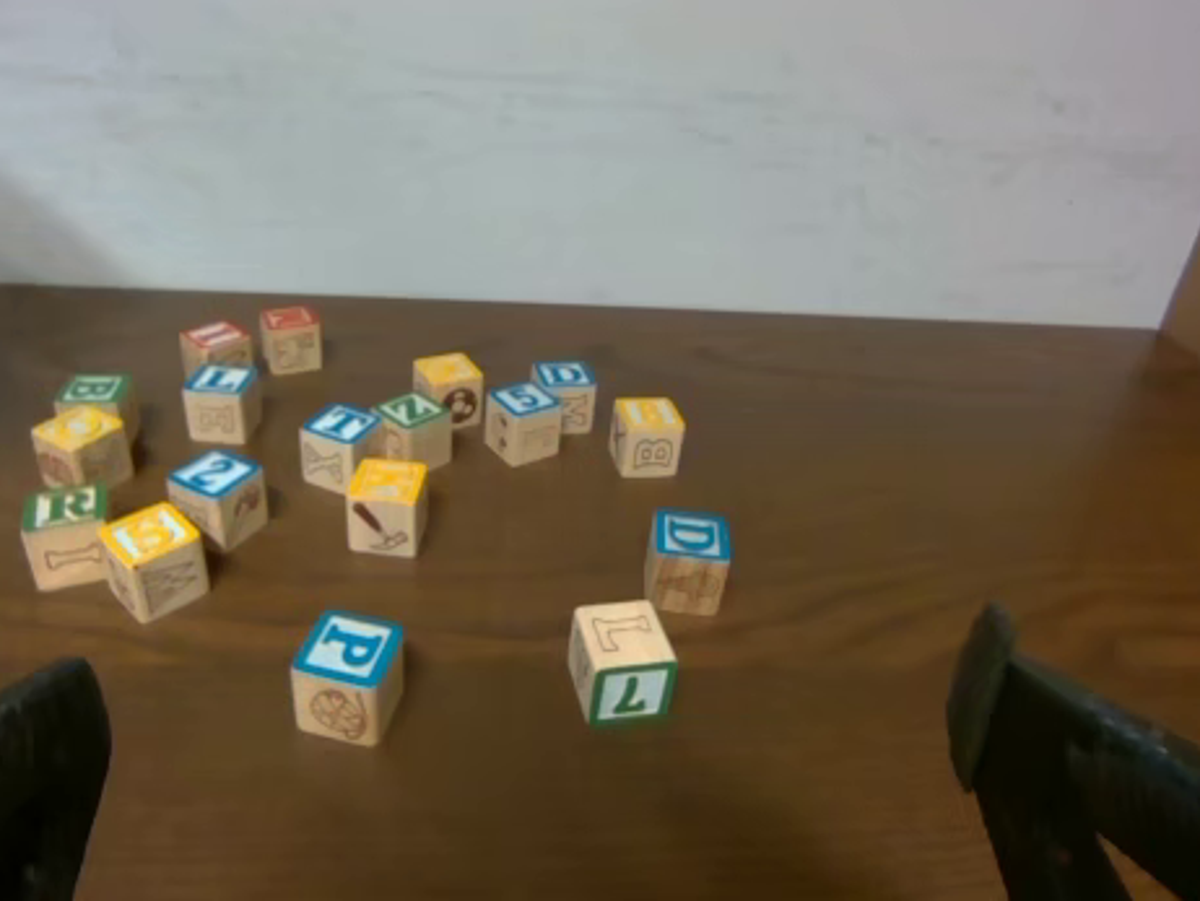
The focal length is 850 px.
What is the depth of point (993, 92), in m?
0.574
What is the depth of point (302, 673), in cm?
27.3
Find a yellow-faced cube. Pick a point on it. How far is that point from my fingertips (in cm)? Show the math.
Where the fingertips would meet: pixel (522, 739), depth ~ 9.5 cm
Yellow-faced cube: pixel (154, 541), depth ~ 32.1 cm
Ahead = object depth - fingertip depth = 32.1 - 9.5 = 22.6 cm
Right of the fingertips ~ -14.1 cm
Down from the fingertips ~ 0.8 cm
Total distance = sqrt(ahead**2 + right**2 + down**2) = sqrt(22.6**2 + (-14.1)**2 + 0.8**2) = 26.6 cm
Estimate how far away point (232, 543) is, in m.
0.364
